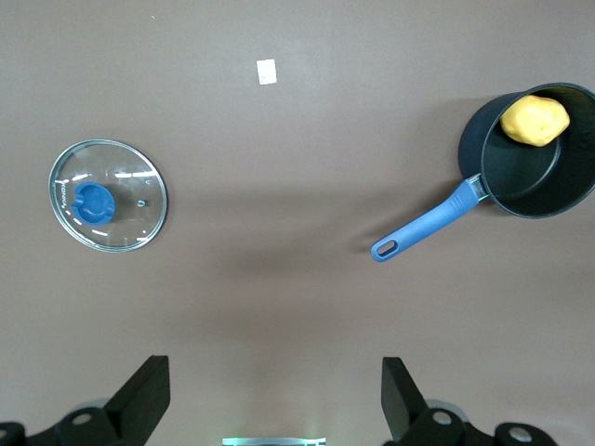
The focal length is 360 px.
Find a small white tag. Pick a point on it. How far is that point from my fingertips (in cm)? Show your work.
Where the fingertips would meet: at (277, 363), depth ≈ 16.4 cm
Small white tag: at (267, 72), depth ≈ 49.5 cm
Ahead = object depth - fingertip depth = 49.5 - 16.4 = 33.1 cm
Right of the fingertips ≈ -3.5 cm
Down from the fingertips ≈ -27.6 cm
Total distance = sqrt(ahead^2 + right^2 + down^2) = sqrt(33.1^2 + (-3.5)^2 + (-27.6)^2) = 43.2 cm
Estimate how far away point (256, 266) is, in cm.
57.2
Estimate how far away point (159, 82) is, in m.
0.495
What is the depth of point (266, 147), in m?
0.523
